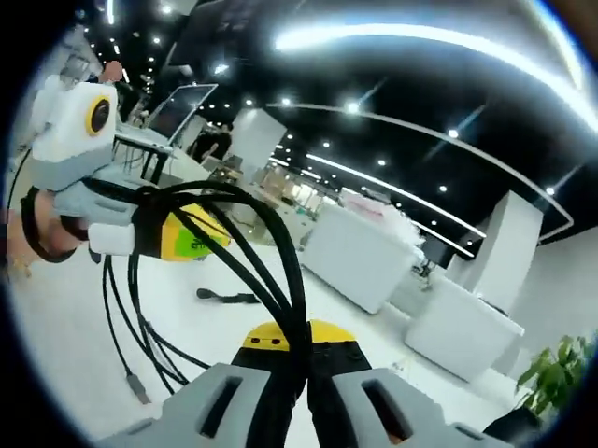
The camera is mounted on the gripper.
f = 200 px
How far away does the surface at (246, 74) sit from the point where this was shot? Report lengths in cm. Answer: 324.3 cm.
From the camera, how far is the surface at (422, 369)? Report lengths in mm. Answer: 363 mm.
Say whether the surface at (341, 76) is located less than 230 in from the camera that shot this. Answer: Yes.
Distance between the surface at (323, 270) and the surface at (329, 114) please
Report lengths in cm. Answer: 390.5 cm.
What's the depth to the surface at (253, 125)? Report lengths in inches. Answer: 179.1 in.
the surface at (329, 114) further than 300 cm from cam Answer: Yes.
